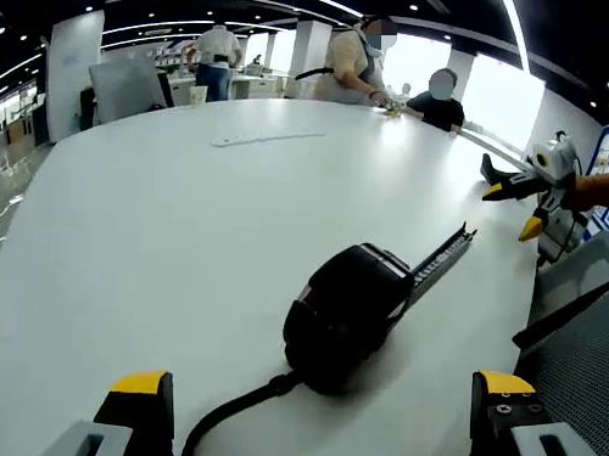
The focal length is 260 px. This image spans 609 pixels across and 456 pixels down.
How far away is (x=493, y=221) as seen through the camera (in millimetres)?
425

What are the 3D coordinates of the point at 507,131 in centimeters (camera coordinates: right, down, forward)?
(347.3, -186.3, 329.1)

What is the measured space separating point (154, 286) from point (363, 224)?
0.825 feet

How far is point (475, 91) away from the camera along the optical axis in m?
3.470

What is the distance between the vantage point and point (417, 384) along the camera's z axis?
6.01 inches

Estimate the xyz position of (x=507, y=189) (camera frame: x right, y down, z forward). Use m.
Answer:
(0.365, -0.085, 0.363)

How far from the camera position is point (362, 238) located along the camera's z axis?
0.296m

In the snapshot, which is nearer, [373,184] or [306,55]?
[373,184]

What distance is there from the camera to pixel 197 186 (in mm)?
351

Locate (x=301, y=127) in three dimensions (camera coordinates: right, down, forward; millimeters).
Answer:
(-14, -299, 721)

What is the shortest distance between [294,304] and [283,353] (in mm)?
64

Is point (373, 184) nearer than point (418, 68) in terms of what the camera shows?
Yes

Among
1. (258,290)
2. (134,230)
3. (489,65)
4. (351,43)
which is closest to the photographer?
(258,290)

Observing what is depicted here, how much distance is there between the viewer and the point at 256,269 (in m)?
0.234

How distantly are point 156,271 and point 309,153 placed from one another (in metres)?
0.395

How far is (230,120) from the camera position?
0.701 metres

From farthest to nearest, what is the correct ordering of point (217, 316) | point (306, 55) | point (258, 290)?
1. point (306, 55)
2. point (258, 290)
3. point (217, 316)

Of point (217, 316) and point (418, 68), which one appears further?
point (418, 68)

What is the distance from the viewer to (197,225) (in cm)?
27.6

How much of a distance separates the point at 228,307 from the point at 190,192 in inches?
8.03

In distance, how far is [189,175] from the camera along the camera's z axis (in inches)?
14.90

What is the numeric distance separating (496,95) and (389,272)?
5129 mm

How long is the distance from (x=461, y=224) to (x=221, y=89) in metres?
2.615
